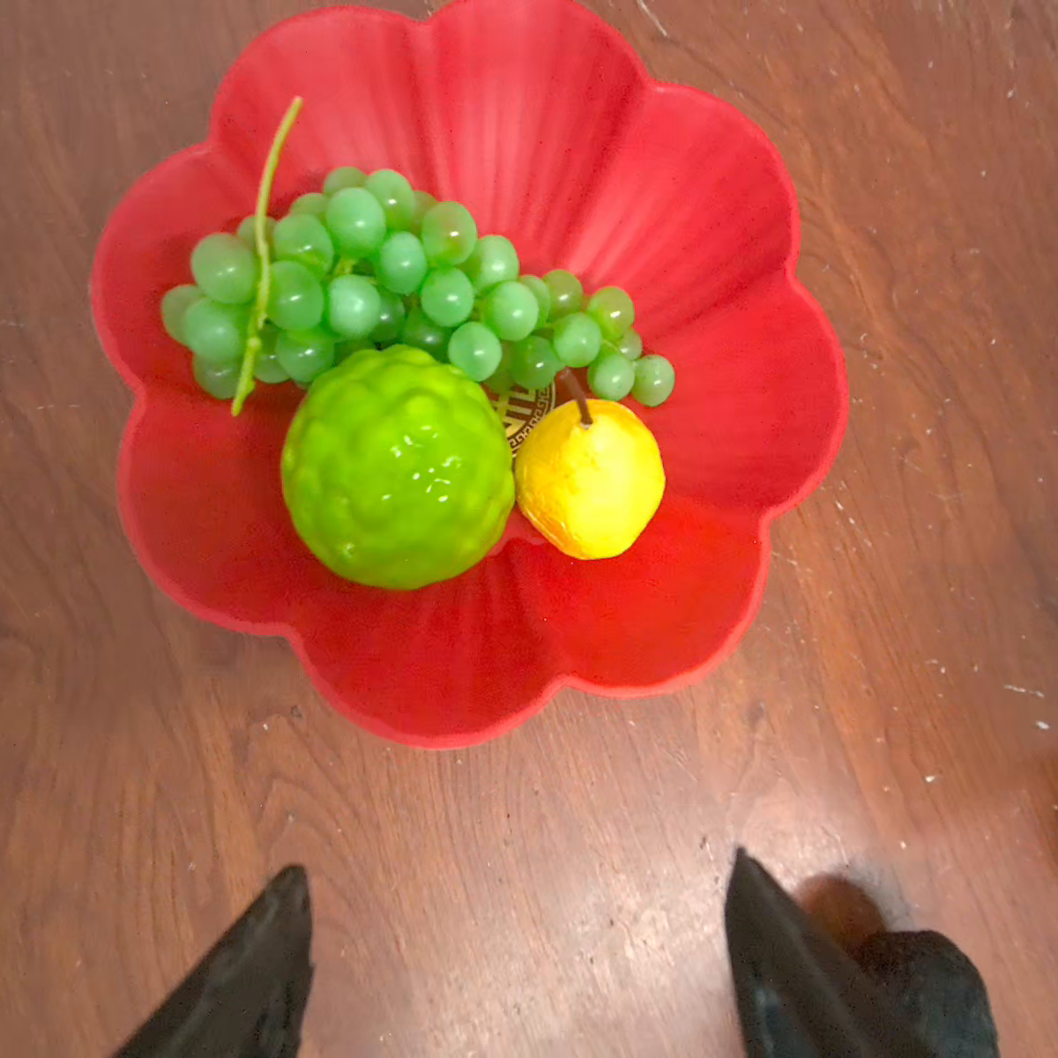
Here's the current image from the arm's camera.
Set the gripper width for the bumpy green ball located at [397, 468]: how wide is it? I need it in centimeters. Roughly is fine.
7 cm, roughly.

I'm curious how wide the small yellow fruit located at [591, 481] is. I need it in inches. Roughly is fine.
Around 2 in, I'd say.

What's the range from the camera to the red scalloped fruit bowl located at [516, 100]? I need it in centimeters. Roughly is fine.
Its depth is about 25 cm.

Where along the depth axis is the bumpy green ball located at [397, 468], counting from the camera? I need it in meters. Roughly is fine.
It's roughly 0.18 m from the lens.

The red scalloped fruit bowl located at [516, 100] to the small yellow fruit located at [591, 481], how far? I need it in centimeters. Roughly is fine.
About 16 cm, straight-line.

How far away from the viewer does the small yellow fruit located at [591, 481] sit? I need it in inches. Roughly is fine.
8 in, roughly.

